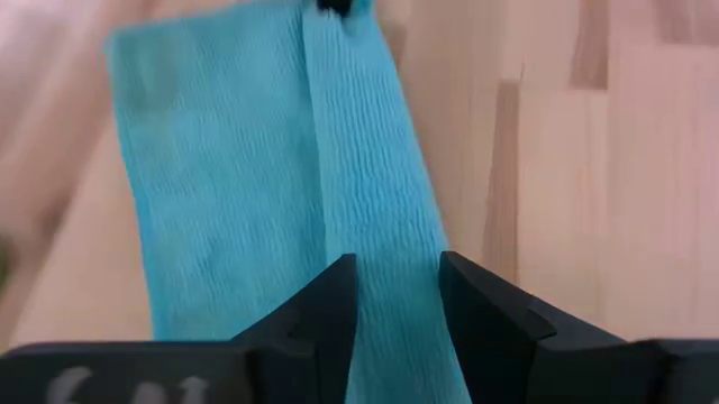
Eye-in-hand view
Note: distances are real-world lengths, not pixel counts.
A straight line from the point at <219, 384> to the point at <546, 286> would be 5.4 in long.
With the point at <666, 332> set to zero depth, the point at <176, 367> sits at -3.8 in.
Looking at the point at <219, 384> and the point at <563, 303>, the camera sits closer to the point at <219, 384>.
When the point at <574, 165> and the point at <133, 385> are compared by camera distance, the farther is the point at <574, 165>.
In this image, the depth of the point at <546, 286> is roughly 5.6 in.
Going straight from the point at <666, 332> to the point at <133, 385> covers 6.6 in.
